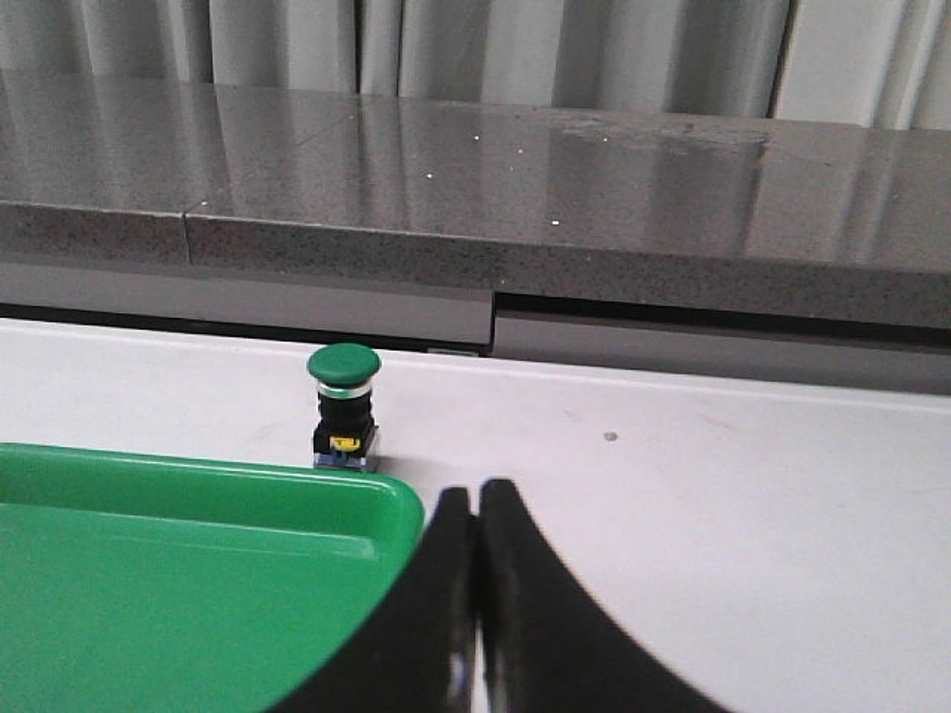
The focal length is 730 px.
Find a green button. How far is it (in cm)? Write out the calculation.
Position in the image: (342, 364)
Endpoints: (308, 364), (379, 364)
Size in pixels = 379 − 308 = 71 px
True size ≈ 3.7 cm
Distance = focal length × true size ÷ size in pixels = 730 × 3.7 ÷ 71 = 38.0 cm
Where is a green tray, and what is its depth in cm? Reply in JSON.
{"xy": [170, 583], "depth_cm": 34.0}
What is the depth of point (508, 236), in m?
0.514
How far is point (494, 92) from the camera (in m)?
1.007
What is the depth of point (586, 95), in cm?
99.6
